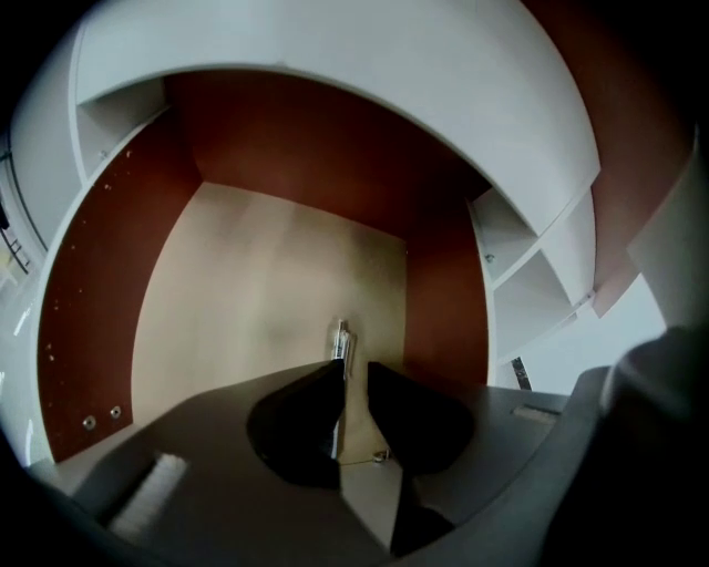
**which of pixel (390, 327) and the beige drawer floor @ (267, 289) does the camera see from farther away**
Pixel (390, 327).

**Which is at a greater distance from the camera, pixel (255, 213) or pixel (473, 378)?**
Pixel (255, 213).

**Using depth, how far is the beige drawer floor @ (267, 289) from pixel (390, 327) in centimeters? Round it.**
Approximately 13 cm.

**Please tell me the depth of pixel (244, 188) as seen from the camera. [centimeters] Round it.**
Approximately 16 cm.

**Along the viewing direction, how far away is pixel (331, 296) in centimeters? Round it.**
Approximately 17 cm.

